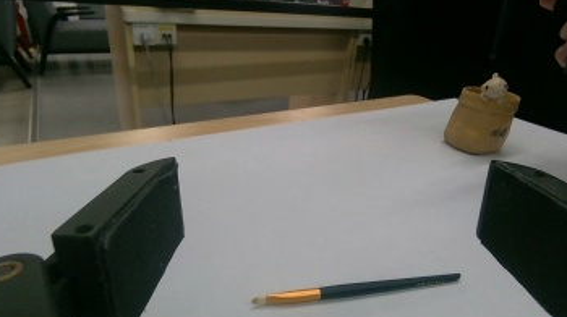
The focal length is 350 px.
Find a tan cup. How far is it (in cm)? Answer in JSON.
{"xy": [483, 123], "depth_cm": 45.7}
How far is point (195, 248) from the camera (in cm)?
26.5
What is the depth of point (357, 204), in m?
0.34
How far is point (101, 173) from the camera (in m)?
0.35
